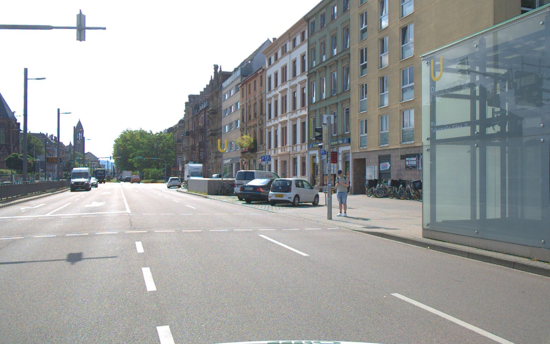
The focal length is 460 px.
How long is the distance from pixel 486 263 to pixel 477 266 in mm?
321

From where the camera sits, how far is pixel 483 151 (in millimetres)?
9568

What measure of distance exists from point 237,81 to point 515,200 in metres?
69.3

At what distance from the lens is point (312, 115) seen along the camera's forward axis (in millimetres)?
46554

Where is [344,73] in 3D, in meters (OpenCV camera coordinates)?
(5.75, -8.04, 40.88)

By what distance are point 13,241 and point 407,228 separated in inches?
390

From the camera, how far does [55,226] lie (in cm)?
1375

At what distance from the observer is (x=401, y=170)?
105 ft

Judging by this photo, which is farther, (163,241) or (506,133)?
(163,241)

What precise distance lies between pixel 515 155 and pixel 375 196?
24.5m

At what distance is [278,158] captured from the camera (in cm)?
5654

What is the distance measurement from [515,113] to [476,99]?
1.07m

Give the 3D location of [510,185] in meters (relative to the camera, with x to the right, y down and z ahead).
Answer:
(4.47, 0.29, 8.94)

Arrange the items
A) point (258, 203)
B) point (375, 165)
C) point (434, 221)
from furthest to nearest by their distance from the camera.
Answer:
point (375, 165)
point (258, 203)
point (434, 221)

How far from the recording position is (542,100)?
8.56 meters

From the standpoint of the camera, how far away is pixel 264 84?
61.4m

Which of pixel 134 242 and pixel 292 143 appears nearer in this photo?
pixel 134 242

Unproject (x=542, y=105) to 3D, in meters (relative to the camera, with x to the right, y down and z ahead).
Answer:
(4.87, -1.12, 8.57)

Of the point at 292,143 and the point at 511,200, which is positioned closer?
the point at 511,200

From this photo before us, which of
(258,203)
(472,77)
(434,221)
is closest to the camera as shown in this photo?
(472,77)

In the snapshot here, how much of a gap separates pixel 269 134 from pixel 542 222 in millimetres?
52643

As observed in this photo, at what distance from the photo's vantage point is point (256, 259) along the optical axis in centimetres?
841

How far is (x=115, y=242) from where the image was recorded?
10253 mm
